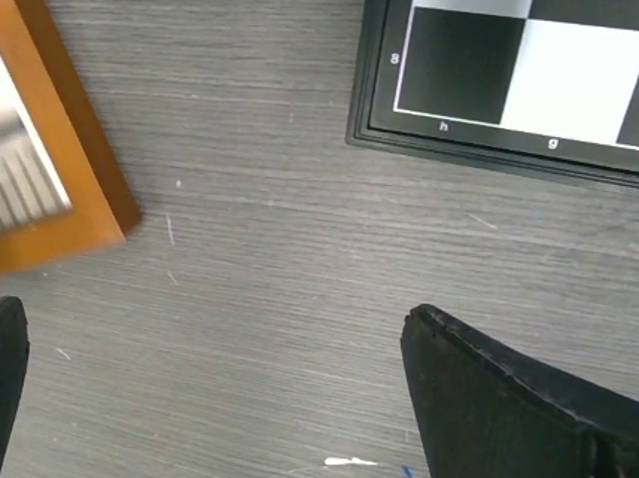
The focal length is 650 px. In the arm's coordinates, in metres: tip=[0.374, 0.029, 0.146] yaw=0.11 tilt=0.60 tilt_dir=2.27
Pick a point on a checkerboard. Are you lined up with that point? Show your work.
Checkerboard: at (629, 20)
Spot straight below the gripper: (331, 167)
Offset right in the picture ~ 0.091 m
Offset up in the picture ~ 0.062 m
Picture right, in the arm's axes = (cos(yaw), sin(yaw)) = (cos(0.11), sin(0.11)) = (0.994, 0.110)
Picture up, in the arm's axes = (-sin(yaw), cos(yaw)) = (-0.110, 0.994)
Move = offset right * picture right + offset up * picture up = 0.091 * (0.994, 0.110) + 0.062 * (-0.110, 0.994) = (0.084, 0.072) m
Goal = tip + move = (0.374, 0.029) + (0.084, 0.072) = (0.458, 0.101) m
Length of the move = sqrt(0.084**2 + 0.072**2) = 0.111 m
Lined up (within 0.02 m)? 0.111 >= 0.02, so no
